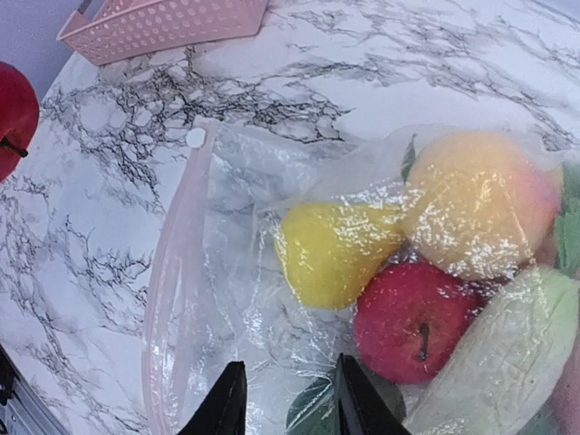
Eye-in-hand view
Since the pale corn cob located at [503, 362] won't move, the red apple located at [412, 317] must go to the right in the image to meet it.
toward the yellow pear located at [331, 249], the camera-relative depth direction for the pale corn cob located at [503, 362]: farther
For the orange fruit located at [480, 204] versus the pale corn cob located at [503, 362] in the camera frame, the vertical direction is up.
